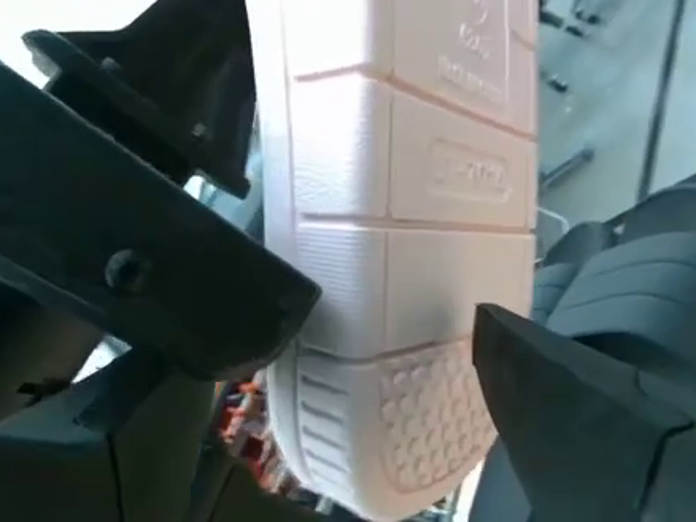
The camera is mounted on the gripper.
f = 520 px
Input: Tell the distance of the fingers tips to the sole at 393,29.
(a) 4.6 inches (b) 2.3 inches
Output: b
